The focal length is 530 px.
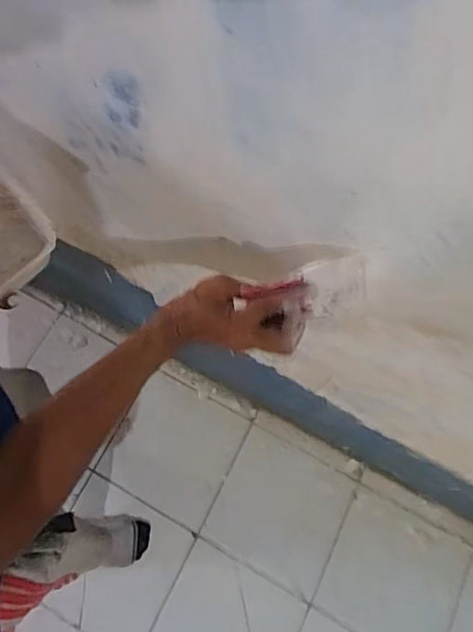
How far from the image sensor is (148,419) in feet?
4.682

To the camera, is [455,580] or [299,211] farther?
[455,580]

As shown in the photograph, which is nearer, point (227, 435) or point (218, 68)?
point (218, 68)

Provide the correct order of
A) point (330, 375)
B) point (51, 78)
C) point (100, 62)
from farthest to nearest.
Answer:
point (330, 375) > point (51, 78) > point (100, 62)

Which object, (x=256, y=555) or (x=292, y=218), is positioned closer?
(x=292, y=218)

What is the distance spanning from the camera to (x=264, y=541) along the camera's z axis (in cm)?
137.7

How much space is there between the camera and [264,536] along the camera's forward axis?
137.8cm

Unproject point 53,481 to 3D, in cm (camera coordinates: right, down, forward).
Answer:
(-15.0, 13.3, 44.3)

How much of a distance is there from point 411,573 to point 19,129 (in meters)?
1.346

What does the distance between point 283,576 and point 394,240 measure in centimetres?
114.9

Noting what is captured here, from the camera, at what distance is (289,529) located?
1375 mm

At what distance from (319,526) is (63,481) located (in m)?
1.048

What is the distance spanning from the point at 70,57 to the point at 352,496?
1249 mm

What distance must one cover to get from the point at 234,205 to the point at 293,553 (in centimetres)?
109.7

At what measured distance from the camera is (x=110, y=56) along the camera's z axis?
37.8 cm

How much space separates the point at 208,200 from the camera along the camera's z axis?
0.512 meters

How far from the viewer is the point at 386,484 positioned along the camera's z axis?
1.455 metres

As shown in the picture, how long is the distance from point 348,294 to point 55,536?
0.458 m

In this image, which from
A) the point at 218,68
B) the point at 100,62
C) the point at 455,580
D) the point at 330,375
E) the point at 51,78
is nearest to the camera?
the point at 218,68

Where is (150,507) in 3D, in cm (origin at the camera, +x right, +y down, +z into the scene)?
(-21.9, 47.1, 139.1)

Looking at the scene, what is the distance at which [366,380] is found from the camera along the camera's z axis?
80.9cm

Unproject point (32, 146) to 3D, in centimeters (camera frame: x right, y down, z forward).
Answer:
(-24.7, -20.5, 60.8)

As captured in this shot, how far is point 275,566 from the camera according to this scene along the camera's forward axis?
1365mm
